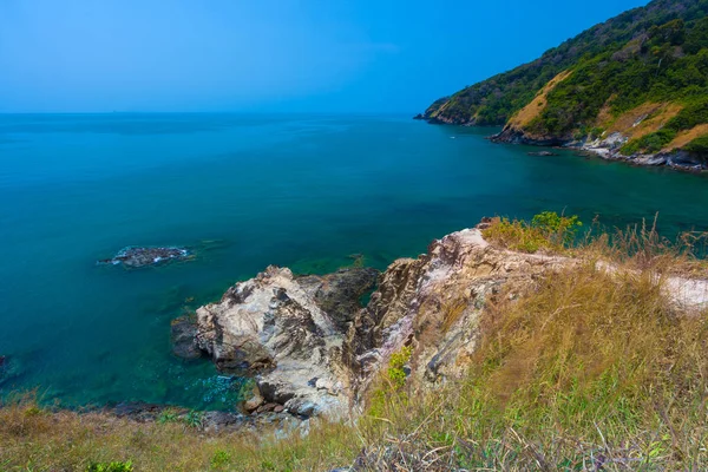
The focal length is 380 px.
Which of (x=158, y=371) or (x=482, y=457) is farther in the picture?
(x=158, y=371)

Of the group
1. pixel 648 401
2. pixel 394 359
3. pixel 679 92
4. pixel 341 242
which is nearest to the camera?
pixel 648 401

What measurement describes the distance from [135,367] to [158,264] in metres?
9.44

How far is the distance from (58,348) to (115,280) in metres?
5.96

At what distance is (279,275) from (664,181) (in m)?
43.2

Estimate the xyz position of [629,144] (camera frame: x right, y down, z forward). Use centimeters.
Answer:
(3745, -1243, 5206)

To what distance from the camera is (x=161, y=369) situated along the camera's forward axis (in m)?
14.4

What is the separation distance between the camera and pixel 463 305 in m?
9.20

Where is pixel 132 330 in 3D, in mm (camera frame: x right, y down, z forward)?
(-9694, 4162, 16781)

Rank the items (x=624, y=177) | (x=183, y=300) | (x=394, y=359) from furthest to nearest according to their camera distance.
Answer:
(x=624, y=177), (x=183, y=300), (x=394, y=359)

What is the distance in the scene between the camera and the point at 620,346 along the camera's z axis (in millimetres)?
4645

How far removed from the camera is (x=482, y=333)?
21.2ft

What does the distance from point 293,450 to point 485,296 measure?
4.82m

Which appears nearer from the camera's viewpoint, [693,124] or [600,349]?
[600,349]

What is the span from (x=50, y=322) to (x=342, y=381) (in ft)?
46.5

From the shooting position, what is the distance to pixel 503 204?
34.9 metres

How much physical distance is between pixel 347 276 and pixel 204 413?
9.80 meters

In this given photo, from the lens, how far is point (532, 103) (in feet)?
247

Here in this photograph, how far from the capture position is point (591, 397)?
4000 millimetres

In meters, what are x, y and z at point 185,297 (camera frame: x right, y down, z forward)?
(-8.46, 3.12, 19.27)

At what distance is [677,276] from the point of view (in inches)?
304

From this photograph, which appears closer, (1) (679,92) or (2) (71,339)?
(2) (71,339)

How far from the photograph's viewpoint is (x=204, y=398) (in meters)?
13.0
